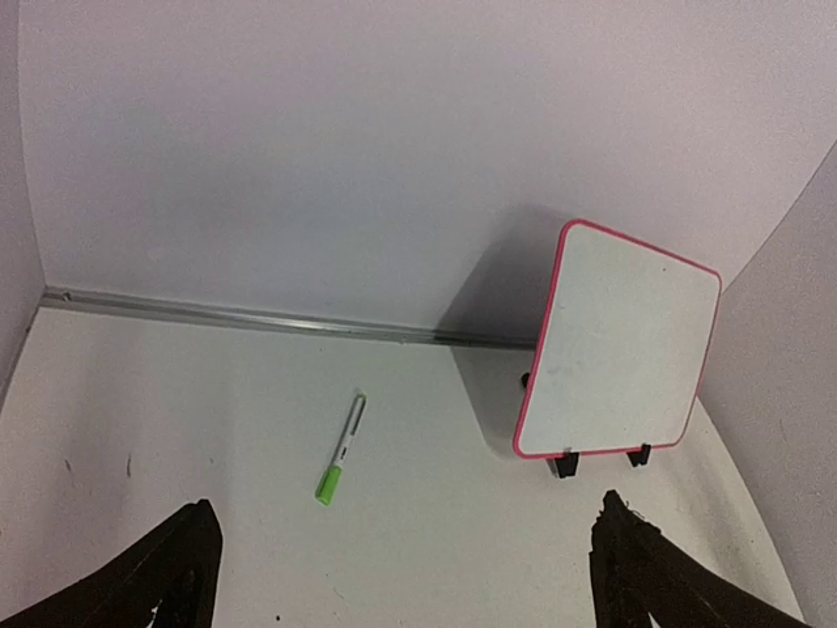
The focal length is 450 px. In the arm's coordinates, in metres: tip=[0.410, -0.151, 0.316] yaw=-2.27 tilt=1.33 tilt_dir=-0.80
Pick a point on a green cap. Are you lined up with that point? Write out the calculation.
Green cap: at (330, 483)
Where the gripper would land if lowered straight down: below the picture
Gap right in the picture ~ 0.039 m
Gap up in the picture ~ 0.161 m
Picture right, in the arm's axes = (cos(yaw), sin(yaw)) = (cos(-2.27), sin(-2.27)) = (-0.644, -0.765)
Picture up, in the arm's axes = (-sin(yaw), cos(yaw)) = (0.765, -0.644)
Move = gap right * picture right + gap up * picture up = 0.039 * (-0.644, -0.765) + 0.161 * (0.765, -0.644) = (0.098, -0.134) m
New position = tip + move = (0.410, -0.151) + (0.098, -0.134) = (0.508, -0.285) m
Length of the move = sqrt(0.098**2 + (-0.134)**2) = 0.166 m
Lined up (within 0.02 m)? 0.166 >= 0.02, so no
